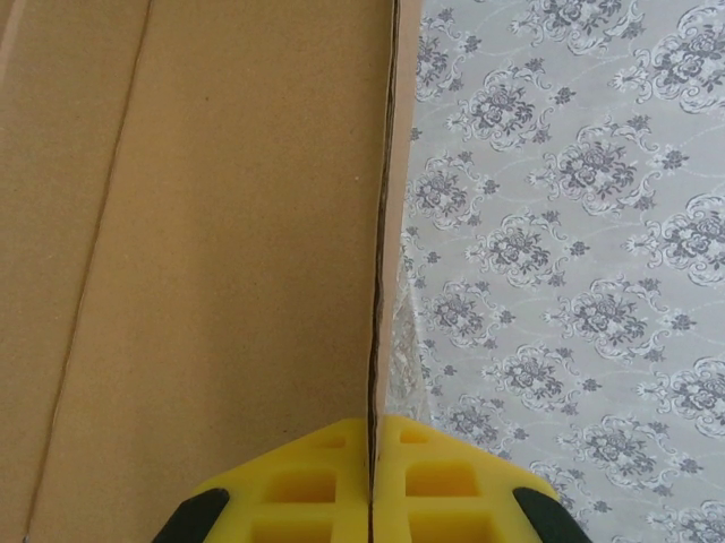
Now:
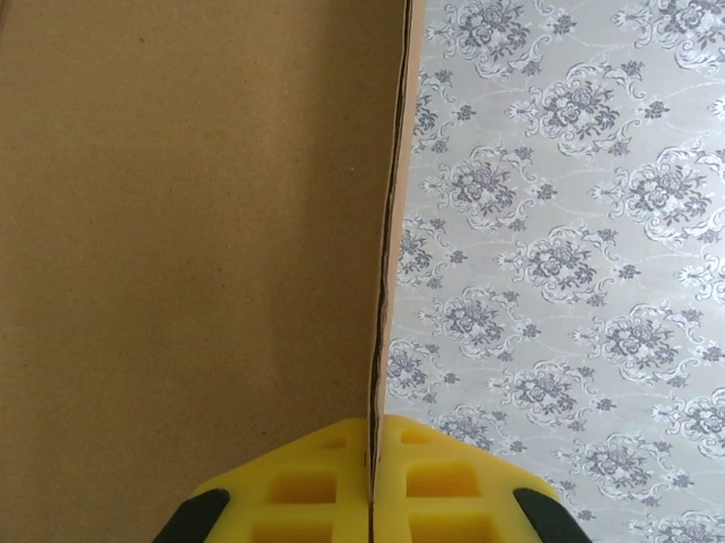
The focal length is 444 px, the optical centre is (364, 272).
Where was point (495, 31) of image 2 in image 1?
[584, 4]
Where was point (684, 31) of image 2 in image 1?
out of view
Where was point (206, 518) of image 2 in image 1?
on the gripper
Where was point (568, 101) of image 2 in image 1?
[684, 53]
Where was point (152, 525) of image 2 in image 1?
hidden
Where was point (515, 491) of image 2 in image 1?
on the gripper
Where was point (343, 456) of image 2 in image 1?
on the gripper
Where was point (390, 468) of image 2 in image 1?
on the gripper
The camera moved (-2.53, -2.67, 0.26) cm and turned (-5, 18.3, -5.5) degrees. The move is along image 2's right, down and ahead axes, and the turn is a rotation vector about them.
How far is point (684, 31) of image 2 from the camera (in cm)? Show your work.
Same point in image 1: out of view, so can't triangulate
Estimated depth ≈ 28.5 cm
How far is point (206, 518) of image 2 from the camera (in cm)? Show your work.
Same point in image 1: it moves with the camera, so can't triangulate
Estimated depth ≈ 5.7 cm
